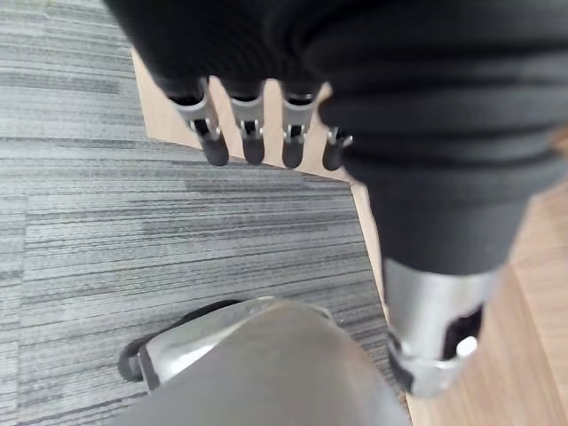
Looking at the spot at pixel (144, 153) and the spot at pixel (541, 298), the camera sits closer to the spot at pixel (144, 153).
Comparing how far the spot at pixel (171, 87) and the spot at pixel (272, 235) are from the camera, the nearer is the spot at pixel (171, 87).
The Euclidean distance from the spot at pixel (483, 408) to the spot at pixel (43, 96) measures 94 centimeters.
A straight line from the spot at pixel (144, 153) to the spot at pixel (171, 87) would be 46 centimeters long.
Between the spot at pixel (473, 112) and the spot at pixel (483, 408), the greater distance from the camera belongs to the spot at pixel (483, 408).
